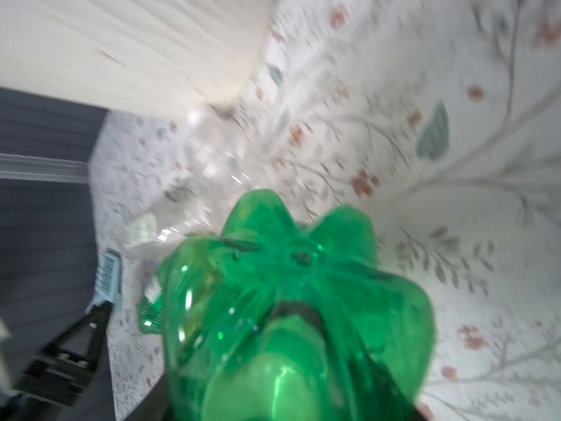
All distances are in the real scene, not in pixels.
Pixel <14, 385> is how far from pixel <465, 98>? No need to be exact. 47 cm.
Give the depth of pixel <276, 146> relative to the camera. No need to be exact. 24 cm.
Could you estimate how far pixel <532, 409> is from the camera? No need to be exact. 12 cm.
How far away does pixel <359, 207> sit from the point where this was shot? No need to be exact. 18 cm.
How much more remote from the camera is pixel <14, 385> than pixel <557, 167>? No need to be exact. 13 cm.
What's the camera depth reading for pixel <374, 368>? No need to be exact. 7 cm.
